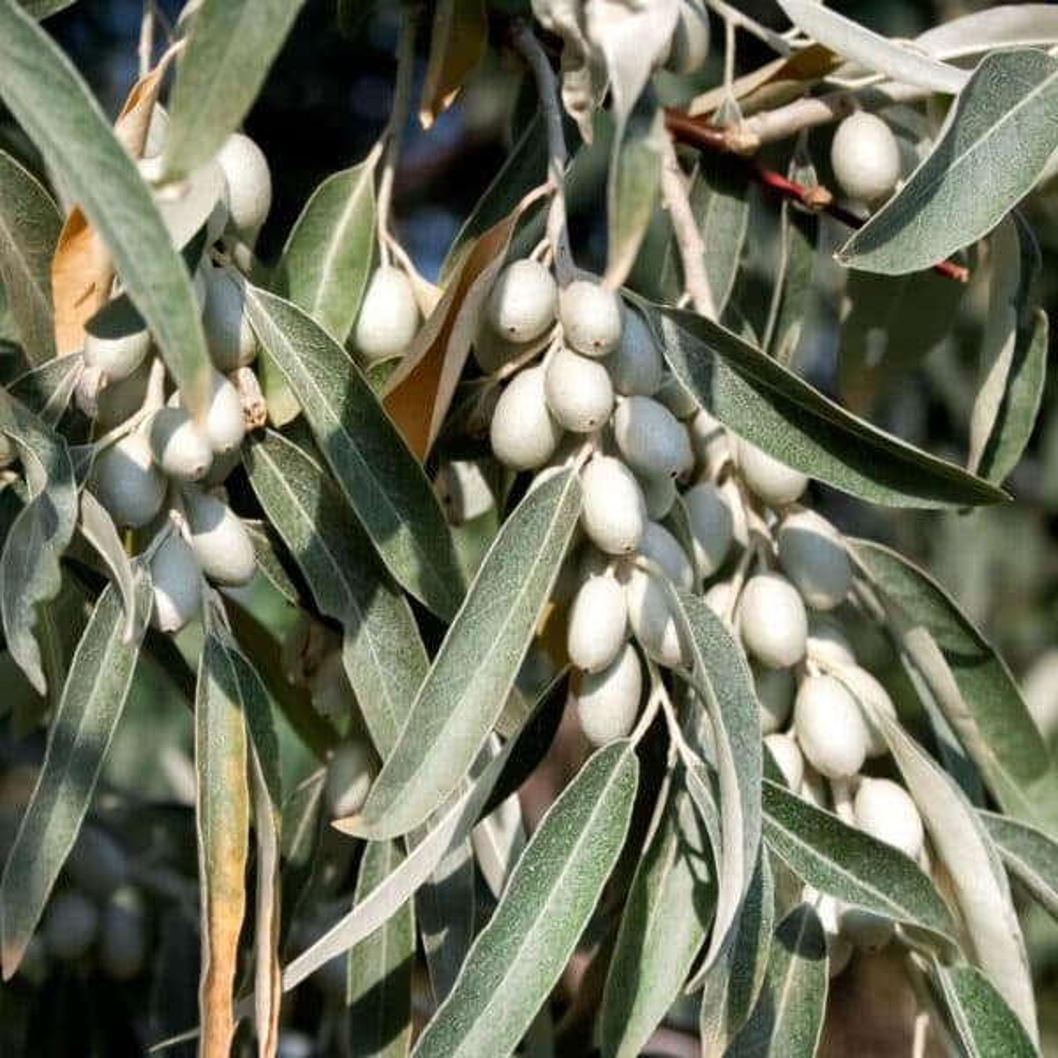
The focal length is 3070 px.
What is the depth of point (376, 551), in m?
0.392
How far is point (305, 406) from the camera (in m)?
0.385
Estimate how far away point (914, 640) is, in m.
0.436
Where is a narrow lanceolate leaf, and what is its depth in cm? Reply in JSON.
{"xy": [730, 762], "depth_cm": 35.7}
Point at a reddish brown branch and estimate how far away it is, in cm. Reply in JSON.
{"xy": [774, 178], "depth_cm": 45.2}
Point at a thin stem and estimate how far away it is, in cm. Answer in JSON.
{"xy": [554, 149], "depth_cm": 39.6}
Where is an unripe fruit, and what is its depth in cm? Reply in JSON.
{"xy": [610, 699], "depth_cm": 38.3}
